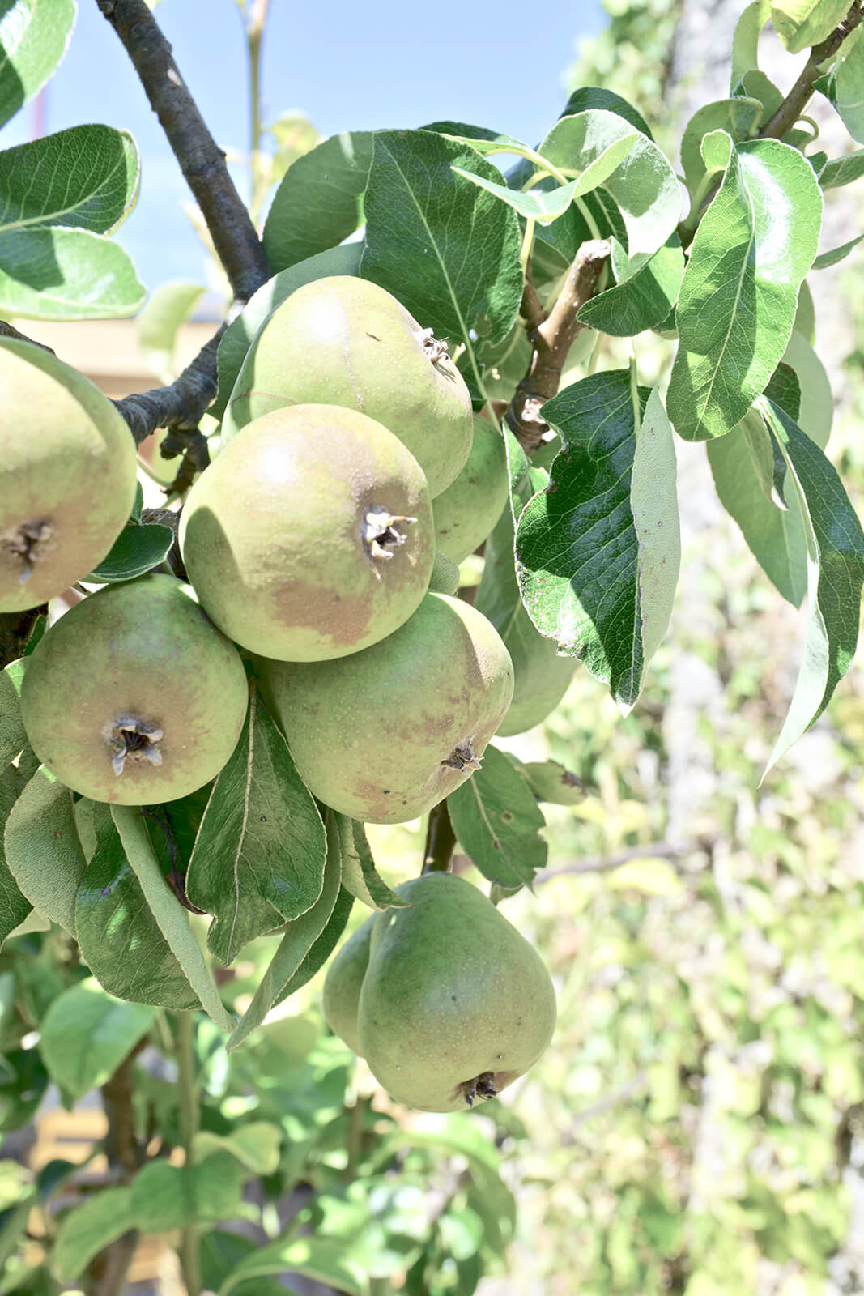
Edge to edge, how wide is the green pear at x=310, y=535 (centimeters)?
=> 5.8 cm.
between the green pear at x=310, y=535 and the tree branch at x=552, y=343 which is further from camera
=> The tree branch.
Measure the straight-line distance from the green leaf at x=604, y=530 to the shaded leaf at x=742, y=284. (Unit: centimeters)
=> 7.1 cm.
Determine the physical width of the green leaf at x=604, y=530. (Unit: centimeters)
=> 4.1 cm.
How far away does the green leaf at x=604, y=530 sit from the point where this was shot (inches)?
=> 15.8 in.
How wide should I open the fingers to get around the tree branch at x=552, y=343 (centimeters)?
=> 1.2 cm.
